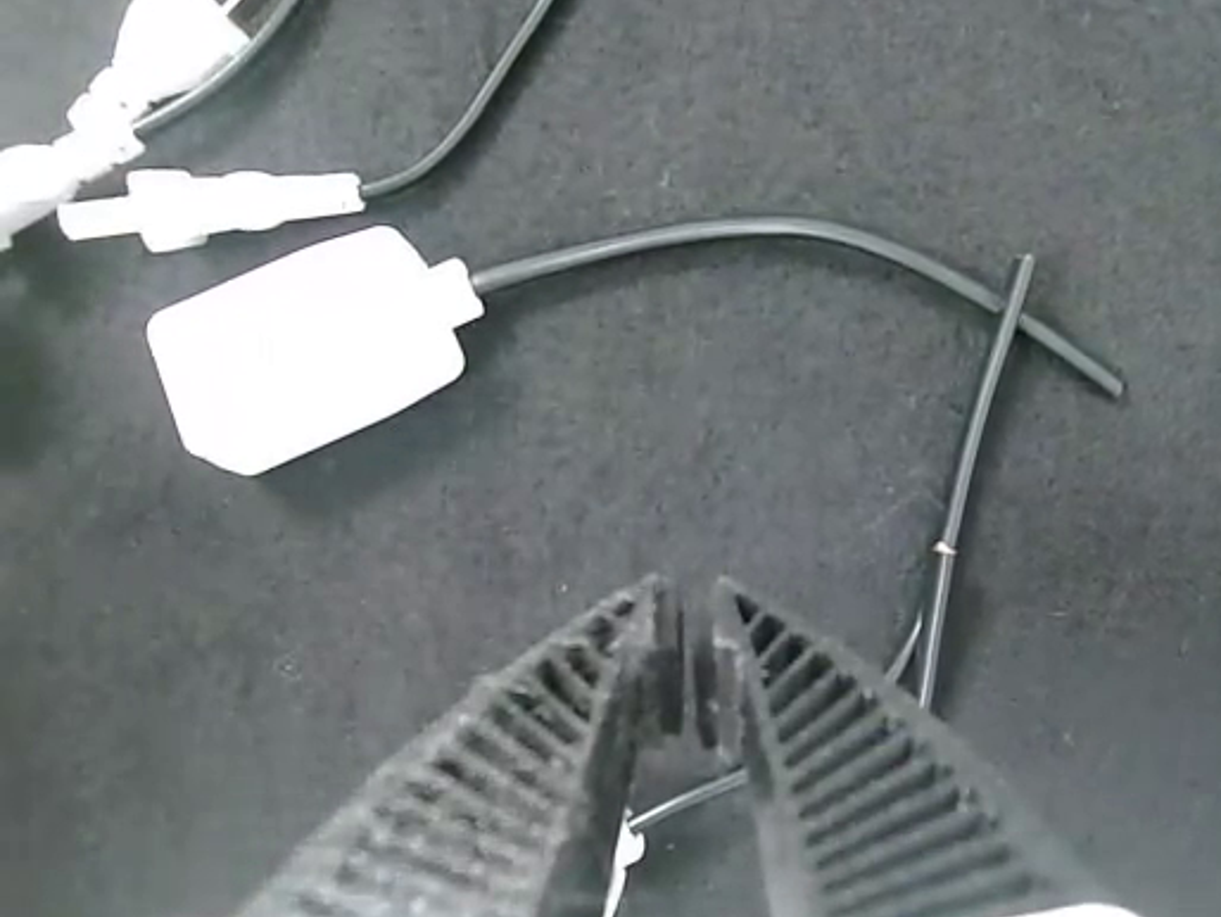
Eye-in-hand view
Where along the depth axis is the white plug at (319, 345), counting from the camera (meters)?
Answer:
0.192
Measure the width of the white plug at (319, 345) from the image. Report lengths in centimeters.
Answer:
3.3
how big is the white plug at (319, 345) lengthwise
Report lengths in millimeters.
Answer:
56
